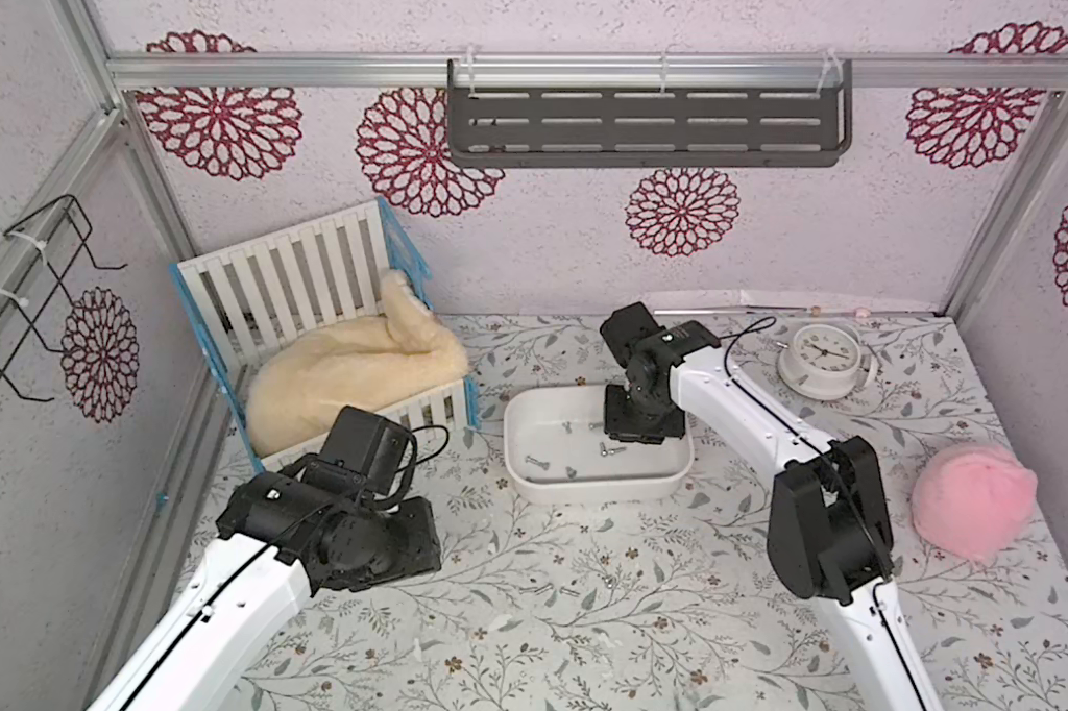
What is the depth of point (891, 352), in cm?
119.8
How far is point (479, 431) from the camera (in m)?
1.101
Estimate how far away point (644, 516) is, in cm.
101.3
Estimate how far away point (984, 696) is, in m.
0.861
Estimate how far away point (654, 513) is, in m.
1.015
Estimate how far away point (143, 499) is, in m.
1.080
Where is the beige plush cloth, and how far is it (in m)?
(307, 378), 1.036 m
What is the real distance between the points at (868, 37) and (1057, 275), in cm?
41.2
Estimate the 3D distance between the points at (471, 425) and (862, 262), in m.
0.668
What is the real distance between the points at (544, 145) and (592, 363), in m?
0.355
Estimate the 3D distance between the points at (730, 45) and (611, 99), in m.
0.162
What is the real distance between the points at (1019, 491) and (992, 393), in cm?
28.3
